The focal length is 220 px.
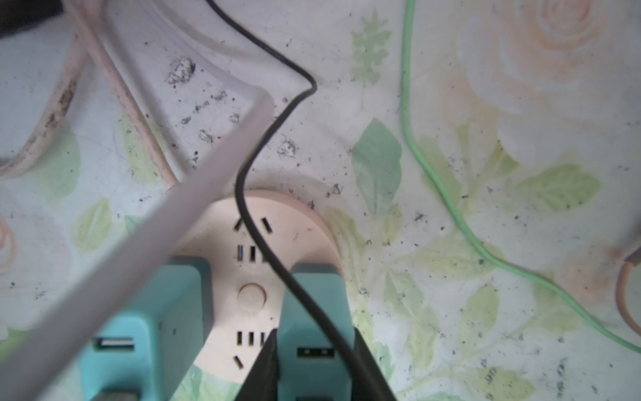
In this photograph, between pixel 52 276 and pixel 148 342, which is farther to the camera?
pixel 52 276

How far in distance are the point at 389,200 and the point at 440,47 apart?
0.084m

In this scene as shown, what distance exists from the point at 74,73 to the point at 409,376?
27.4 centimetres

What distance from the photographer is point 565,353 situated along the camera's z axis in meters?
0.161

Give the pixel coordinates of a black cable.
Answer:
[274, 128]

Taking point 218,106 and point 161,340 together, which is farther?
point 218,106

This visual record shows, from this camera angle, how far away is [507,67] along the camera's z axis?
0.420ft

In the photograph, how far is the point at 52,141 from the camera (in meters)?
0.130

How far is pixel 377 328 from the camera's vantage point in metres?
0.155

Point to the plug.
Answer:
[326, 291]

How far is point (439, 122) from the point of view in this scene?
132 mm

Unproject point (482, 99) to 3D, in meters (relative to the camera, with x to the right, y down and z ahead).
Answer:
(0.098, -0.061, 0.131)

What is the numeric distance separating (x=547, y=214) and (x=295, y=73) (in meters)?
0.176

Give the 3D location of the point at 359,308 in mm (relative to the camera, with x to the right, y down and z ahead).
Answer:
(31, 61, 152)

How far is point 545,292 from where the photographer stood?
0.499 ft

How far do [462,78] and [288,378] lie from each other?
0.164 meters

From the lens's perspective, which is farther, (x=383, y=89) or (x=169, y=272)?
(x=383, y=89)

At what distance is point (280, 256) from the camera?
0.115m

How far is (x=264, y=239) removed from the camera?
113 mm
